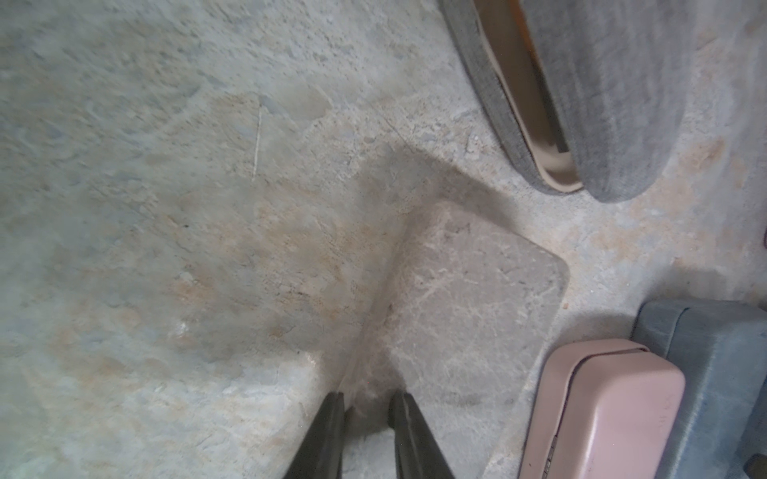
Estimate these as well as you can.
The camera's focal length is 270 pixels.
The grey felt case @ (582, 104) — how much sideways and how much up or down to line up?
[1] 2.3 inches to the right; 3.5 inches up
[2] 2.3 inches to the left; 3.5 inches down
[3] 2.3 inches to the left; 3.5 inches up
[4] 2.3 inches to the right; 3.5 inches down
1
Along the approach vector, what's the offset from the TCP to the grey felt case @ (582, 104)?
0.9 inches.
